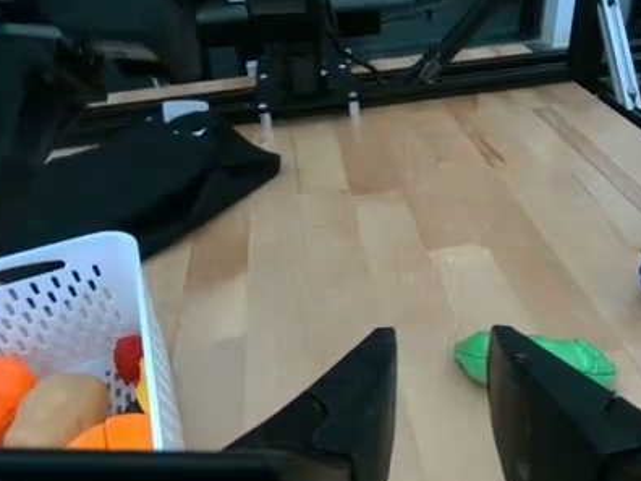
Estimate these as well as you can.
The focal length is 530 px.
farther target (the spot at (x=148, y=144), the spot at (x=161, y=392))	the spot at (x=148, y=144)
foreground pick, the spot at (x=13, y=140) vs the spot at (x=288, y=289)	the spot at (x=13, y=140)
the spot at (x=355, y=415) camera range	6.6 centimeters
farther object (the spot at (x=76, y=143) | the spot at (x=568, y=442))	the spot at (x=76, y=143)
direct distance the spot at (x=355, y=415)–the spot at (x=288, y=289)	33.2 centimeters
